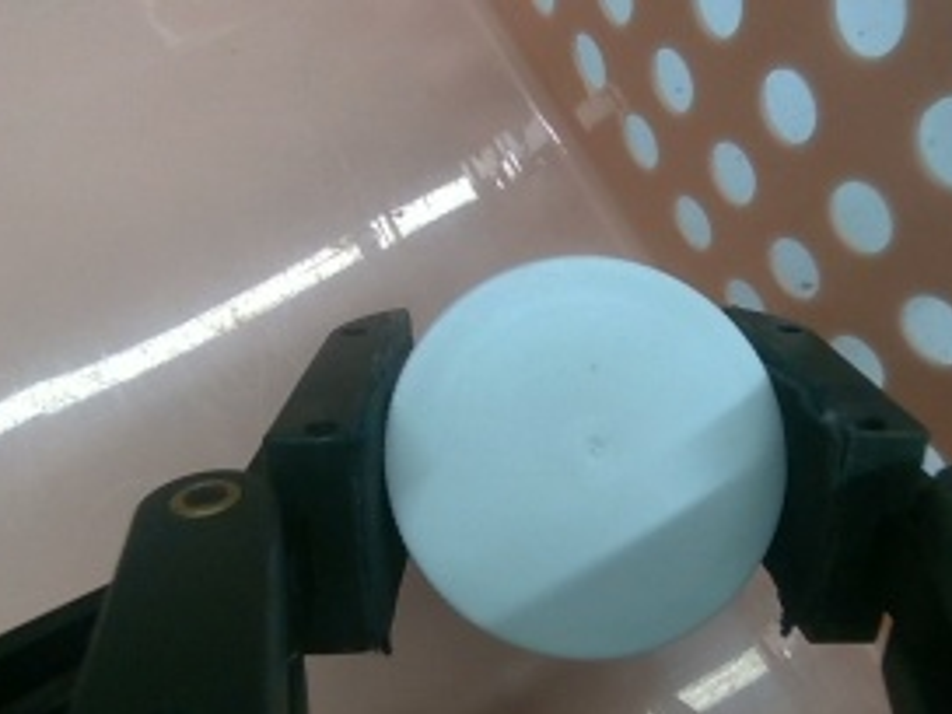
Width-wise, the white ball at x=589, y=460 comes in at 4 cm.
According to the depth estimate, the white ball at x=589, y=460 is 7 cm from the camera.
